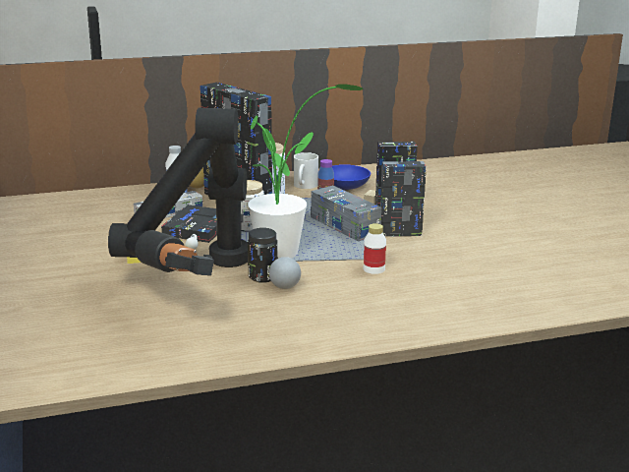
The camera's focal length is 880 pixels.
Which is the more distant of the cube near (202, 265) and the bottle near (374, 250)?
bottle
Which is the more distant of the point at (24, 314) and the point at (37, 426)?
point at (37, 426)
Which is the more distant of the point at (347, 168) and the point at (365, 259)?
point at (347, 168)
